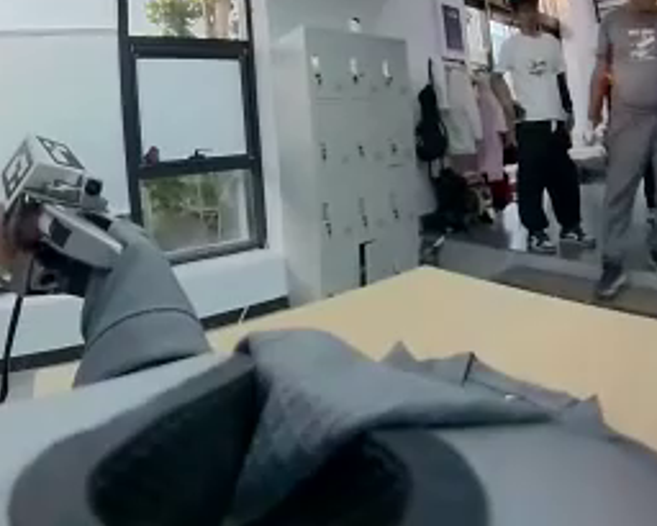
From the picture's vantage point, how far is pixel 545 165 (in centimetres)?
259.3

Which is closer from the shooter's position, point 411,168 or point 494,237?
point 411,168

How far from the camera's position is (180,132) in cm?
236.2

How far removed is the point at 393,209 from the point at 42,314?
90.32 inches

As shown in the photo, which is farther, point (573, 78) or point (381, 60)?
point (573, 78)

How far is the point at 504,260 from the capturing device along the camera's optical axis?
113.76 inches

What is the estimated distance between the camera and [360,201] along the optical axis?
2456 millimetres

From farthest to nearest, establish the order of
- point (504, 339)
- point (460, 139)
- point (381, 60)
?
point (460, 139) → point (381, 60) → point (504, 339)

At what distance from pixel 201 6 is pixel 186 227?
1613 millimetres

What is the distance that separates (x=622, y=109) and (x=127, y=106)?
2885 millimetres

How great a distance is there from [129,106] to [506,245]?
2936 millimetres

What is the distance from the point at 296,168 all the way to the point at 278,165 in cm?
23.5

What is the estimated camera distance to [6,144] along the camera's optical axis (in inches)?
67.91

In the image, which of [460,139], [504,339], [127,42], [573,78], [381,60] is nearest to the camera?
[504,339]

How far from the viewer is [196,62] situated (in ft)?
7.517

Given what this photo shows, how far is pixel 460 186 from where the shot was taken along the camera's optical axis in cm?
329.1

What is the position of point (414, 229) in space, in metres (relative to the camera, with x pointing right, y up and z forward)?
(0.622, 0.229, 2.815)

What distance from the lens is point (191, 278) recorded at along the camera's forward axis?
7.798ft

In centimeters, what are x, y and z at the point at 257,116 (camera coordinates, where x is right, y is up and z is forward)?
(-49.6, 104.4, 260.2)

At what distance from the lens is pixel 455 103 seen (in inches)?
120.60

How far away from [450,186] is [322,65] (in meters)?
1.721

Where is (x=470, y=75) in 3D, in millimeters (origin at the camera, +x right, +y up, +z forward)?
(1323, 1596, 3128)

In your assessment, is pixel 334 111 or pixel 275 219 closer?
pixel 334 111
